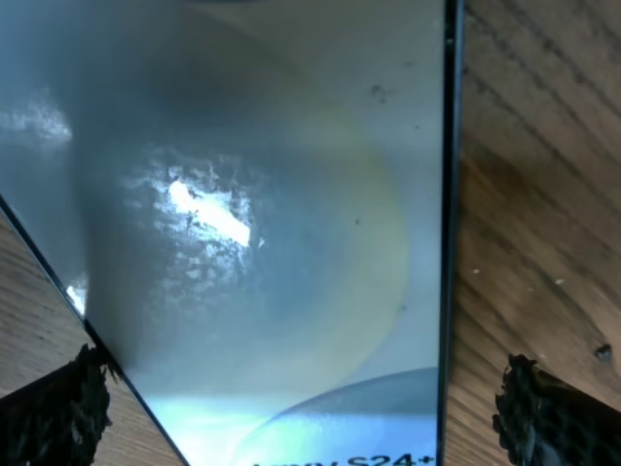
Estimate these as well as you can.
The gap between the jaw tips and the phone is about 6 cm.
